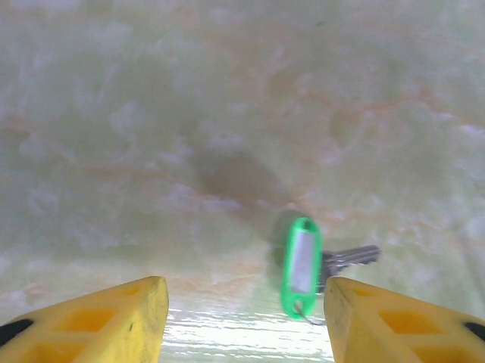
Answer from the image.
Tell me the x, y and z of the key as seen from the camera, in inches, with x right, y down, z forward.
=> [1.9, 1.7, 6.2]
so where's the green plastic tag relative to the camera? x, y, z please, in inches, axes x right, y down, z forward.
=> [1.2, 1.7, 5.9]
